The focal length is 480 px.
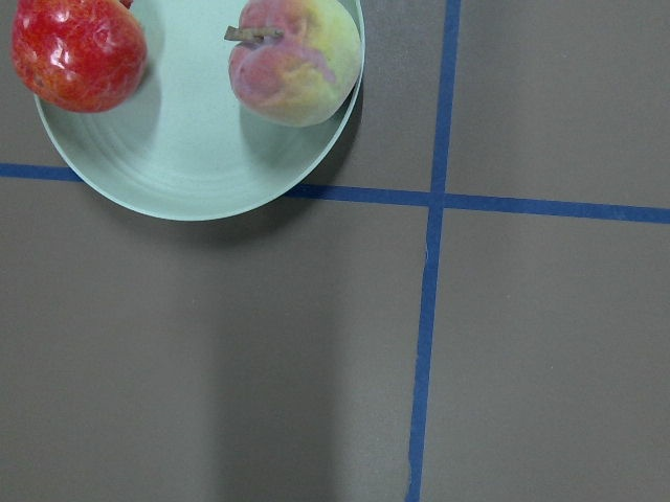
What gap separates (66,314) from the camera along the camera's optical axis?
14.16 inches

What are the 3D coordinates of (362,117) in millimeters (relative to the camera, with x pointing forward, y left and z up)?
(343, -20, 94)

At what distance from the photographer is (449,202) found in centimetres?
33.8

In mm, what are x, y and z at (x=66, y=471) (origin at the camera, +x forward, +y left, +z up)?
(358, 200, -166)

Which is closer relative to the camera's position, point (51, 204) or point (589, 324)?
point (589, 324)

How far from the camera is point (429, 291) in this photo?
33.9 centimetres

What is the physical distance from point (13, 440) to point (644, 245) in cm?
47.7

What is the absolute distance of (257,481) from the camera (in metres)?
0.347

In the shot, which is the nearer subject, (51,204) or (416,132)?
(416,132)

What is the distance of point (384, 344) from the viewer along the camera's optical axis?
0.341 metres

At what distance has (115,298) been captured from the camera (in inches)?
14.05

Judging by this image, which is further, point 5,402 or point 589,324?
point 5,402

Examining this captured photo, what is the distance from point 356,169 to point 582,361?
0.670 feet

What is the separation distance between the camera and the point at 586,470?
329mm

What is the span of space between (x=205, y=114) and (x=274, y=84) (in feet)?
0.305

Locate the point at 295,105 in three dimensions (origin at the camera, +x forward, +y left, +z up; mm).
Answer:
(282, 23, 84)

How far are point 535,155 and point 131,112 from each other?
11.33 inches

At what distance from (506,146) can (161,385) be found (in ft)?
0.983

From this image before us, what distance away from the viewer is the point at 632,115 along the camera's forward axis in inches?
12.91

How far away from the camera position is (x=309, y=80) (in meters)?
0.273

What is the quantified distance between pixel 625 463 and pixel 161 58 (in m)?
0.431
